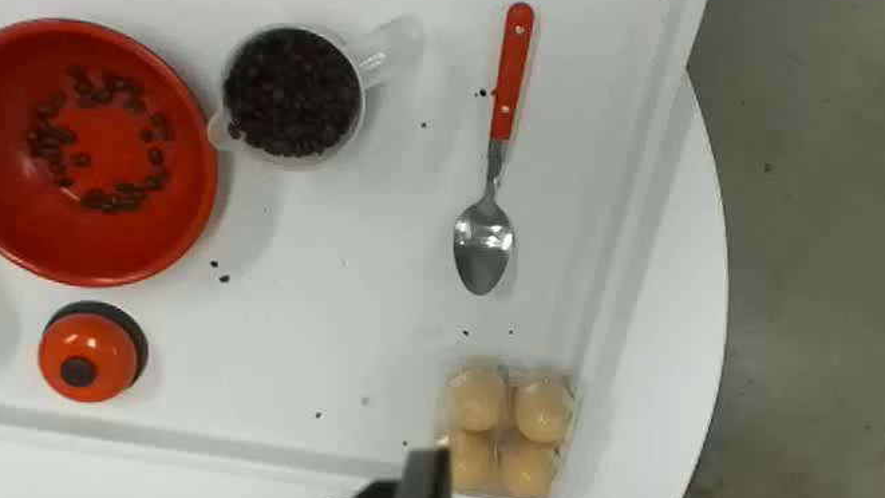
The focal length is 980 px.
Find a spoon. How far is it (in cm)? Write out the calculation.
Pixel: (485, 226)
Edge pixels: (478, 295), (500, 51)
Size in pixels = sqrt((500 - 478)^2 + (295 - 51)^2) = 245 px
Physical size ≈ 16.4 cm
Distance = focal length * physical size / size in pixels = 980 * 16.4 / 245 = 65.6 cm
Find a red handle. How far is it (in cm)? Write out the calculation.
Pixel: (521, 16)
Edge pixels: (502, 139), (522, 3)
Size in pixels = sqrt((522 - 502)^2 + (139 - 3)^2) = 137 px
Physical size ≈ 8.6 cm
Distance = focal length * physical size / size in pixels = 980 * 8.6 / 137 = 61.5 cm
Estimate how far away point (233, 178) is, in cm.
66.1
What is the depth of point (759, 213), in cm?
147.4
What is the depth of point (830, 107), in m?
1.407
